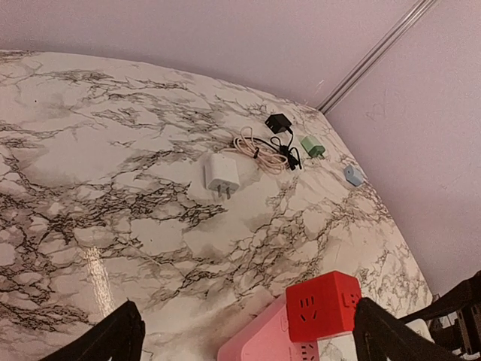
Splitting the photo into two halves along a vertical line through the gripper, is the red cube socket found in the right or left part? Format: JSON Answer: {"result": "right"}
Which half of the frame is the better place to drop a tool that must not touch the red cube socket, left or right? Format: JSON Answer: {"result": "left"}
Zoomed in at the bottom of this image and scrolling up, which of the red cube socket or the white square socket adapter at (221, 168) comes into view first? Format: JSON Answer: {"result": "the red cube socket"}
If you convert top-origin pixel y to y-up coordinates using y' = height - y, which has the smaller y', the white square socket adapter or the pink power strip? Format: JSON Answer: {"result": "the pink power strip"}
